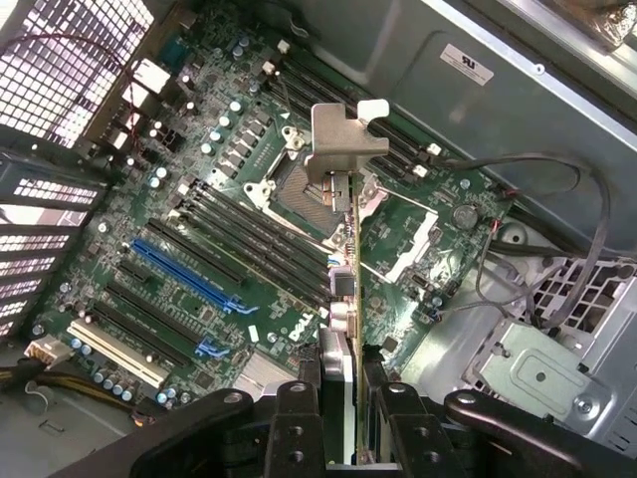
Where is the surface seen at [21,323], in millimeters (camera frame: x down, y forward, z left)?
(65, 316, 241)

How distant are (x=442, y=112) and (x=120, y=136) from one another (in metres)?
0.244

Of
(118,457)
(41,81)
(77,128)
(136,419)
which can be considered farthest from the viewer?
(136,419)

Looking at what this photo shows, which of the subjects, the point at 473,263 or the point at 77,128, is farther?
the point at 473,263

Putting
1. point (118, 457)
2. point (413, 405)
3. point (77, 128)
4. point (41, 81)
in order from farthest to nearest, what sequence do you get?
point (77, 128) > point (41, 81) > point (413, 405) > point (118, 457)

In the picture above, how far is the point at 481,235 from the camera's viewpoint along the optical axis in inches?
12.87

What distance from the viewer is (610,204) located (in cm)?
25.0

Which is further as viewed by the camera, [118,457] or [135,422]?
[135,422]

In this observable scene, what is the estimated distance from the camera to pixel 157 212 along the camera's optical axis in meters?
0.319

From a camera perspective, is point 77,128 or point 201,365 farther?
point 201,365

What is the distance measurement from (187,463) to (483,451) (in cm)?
7.3

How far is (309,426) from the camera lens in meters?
0.087

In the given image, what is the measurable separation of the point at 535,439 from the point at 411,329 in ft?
0.804

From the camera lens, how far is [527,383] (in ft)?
0.821

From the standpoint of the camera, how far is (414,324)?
327 millimetres

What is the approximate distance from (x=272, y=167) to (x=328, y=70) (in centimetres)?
9.3

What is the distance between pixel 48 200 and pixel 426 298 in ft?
0.943

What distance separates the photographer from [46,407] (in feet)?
0.907

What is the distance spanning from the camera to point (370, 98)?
12.62 inches

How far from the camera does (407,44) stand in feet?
0.762

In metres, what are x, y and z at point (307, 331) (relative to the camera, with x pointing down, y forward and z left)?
(0.072, 0.325, 0.009)

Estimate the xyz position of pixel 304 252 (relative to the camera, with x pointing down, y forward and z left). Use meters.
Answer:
(0.007, 0.320, 0.011)

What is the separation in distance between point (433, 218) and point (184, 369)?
0.762 feet
